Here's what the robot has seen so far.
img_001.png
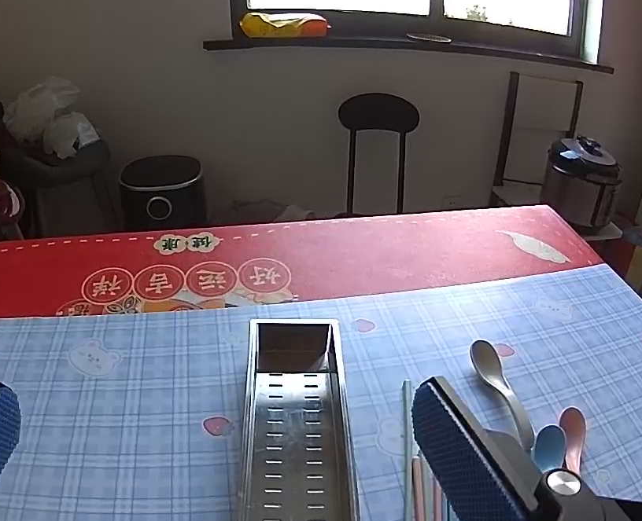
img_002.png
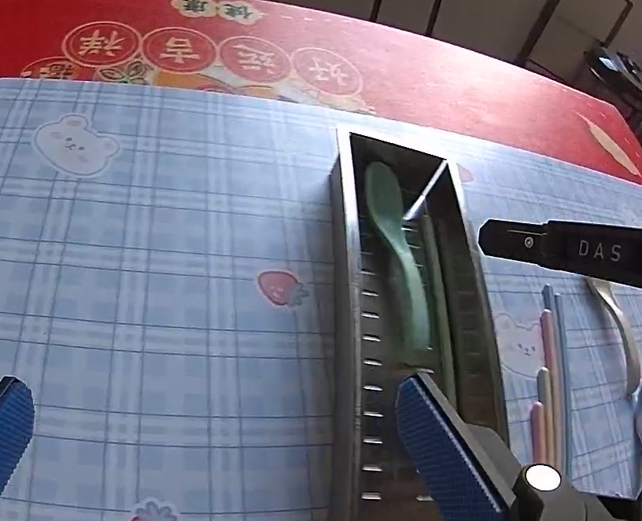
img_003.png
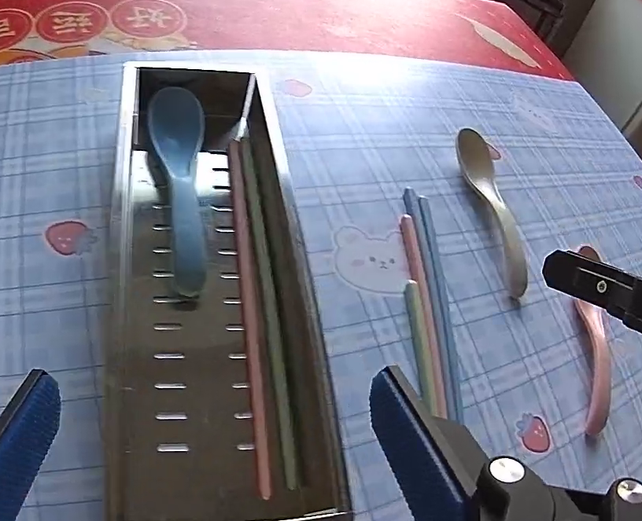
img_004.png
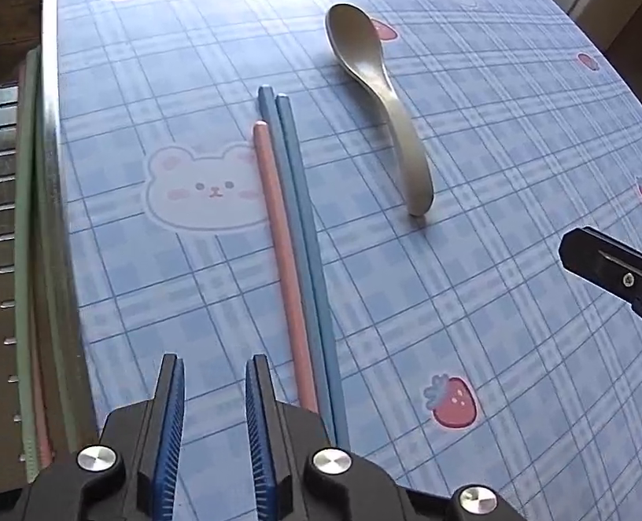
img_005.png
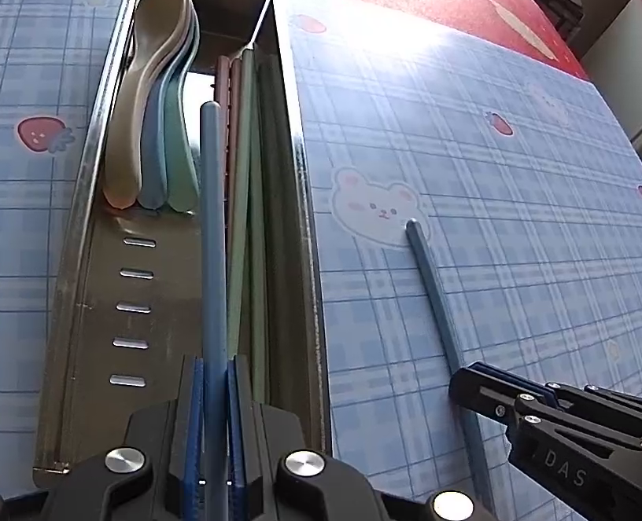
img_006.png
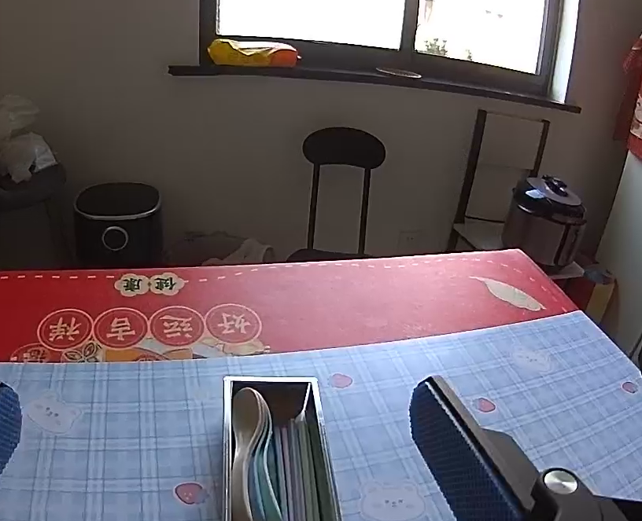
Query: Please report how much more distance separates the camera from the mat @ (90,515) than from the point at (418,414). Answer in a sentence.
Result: It's 9.2 inches deeper.
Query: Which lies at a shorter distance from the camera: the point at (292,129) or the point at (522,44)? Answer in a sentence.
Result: It's the point at (292,129).
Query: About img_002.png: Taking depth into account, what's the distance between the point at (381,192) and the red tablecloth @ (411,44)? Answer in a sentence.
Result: It's about 12.5 inches.
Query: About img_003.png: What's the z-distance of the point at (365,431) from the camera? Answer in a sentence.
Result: I'd say 9.6 inches.
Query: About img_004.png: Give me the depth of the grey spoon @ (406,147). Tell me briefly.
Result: Somewhere near 9.7 inches.
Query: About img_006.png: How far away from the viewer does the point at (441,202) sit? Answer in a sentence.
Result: It's roughly 67.7 inches from the lens.
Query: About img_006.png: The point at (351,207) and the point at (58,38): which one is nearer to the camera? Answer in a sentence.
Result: The point at (58,38) is nearer the lens.
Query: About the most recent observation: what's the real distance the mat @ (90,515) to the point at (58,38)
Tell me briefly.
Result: Just about 47.0 inches.
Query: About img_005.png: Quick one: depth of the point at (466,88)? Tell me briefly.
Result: Depth: 15.7 inches.
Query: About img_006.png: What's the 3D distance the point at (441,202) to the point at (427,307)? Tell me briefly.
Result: Roughly 42.4 inches.
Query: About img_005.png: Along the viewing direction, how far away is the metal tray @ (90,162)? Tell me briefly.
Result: Maybe 6.6 inches.
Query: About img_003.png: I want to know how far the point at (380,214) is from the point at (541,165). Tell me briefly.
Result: Roughly 8.7 inches.
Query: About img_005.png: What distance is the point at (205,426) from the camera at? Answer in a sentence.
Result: That's 4.3 inches.
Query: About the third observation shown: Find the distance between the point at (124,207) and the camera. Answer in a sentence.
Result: The camera is 8.8 inches from the point at (124,207).
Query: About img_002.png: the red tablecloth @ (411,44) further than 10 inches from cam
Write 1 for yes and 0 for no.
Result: 1
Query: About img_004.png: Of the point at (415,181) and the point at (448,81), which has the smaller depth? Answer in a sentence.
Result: The point at (415,181) is nearer the lens.
